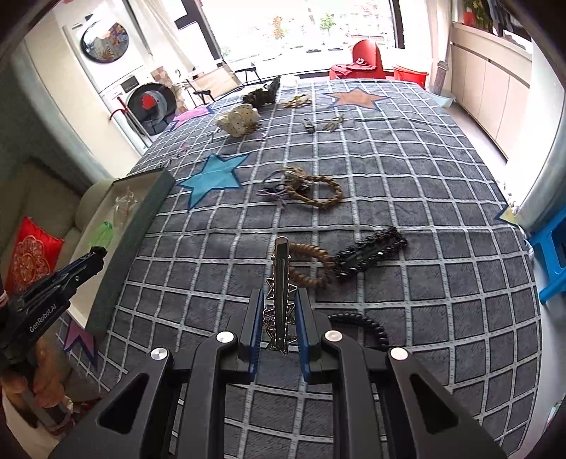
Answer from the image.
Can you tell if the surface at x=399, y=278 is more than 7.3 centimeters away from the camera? yes
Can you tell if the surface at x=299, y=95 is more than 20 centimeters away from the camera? yes
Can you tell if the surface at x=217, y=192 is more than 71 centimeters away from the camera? no
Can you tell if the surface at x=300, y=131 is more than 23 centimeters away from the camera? yes
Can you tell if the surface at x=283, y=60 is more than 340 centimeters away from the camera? no
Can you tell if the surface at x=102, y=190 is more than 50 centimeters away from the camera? yes
